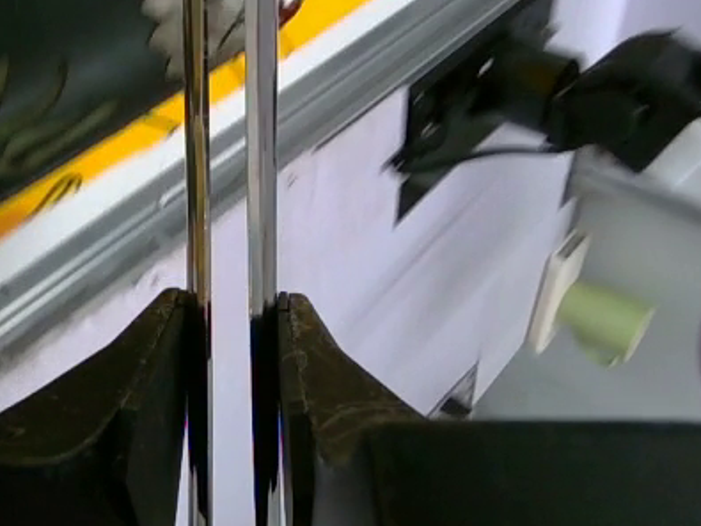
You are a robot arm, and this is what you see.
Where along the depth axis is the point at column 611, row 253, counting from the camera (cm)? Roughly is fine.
98 cm
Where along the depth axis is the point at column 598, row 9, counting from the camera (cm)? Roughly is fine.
69 cm
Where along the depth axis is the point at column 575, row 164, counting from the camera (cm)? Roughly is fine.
86 cm
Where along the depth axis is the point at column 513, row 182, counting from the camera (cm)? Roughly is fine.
72 cm
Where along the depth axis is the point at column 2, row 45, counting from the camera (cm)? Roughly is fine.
21 cm
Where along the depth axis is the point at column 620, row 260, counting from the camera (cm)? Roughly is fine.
98 cm
